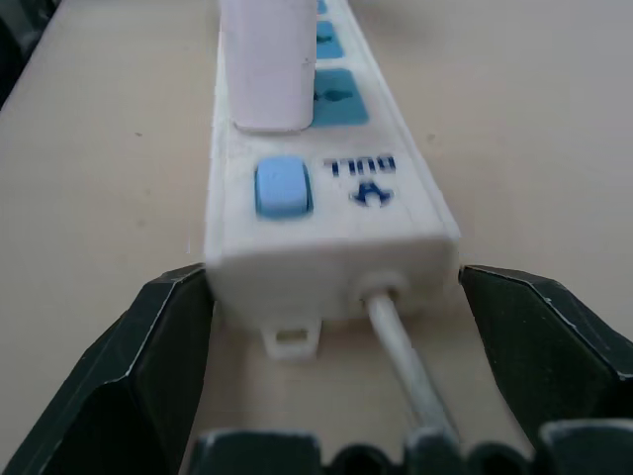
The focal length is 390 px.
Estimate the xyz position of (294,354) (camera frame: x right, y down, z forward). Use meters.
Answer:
(-0.004, 0.030, 0.100)

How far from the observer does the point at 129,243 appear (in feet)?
0.400

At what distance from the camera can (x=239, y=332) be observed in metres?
0.105

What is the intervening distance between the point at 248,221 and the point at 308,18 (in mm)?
47

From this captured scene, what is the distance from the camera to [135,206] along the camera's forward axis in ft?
0.436

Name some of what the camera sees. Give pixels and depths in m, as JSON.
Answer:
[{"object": "blue switch", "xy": [281, 189], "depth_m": 0.088}]

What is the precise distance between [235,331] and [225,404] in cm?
1.9

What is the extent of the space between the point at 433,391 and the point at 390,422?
0.013m

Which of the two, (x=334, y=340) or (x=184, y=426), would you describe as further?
(x=334, y=340)

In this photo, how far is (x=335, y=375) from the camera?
9.6 cm

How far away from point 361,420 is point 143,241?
83 mm

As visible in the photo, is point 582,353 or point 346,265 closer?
point 582,353

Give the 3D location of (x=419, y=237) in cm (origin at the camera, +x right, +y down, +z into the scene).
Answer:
(2.3, 0.0, 8.5)

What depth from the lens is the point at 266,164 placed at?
0.093 meters

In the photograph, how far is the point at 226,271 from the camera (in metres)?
0.082

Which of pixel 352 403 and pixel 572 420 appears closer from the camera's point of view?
pixel 572 420

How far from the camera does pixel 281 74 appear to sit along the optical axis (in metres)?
0.097

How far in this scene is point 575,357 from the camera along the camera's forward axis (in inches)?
2.51
